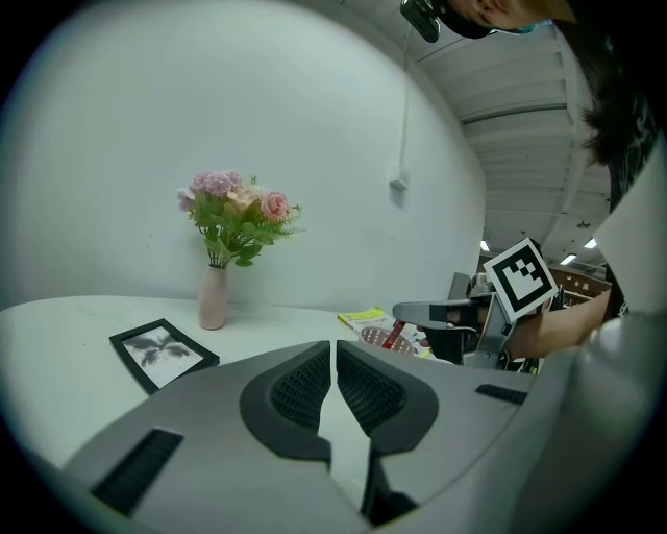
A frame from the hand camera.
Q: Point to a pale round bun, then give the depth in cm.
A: not in the image
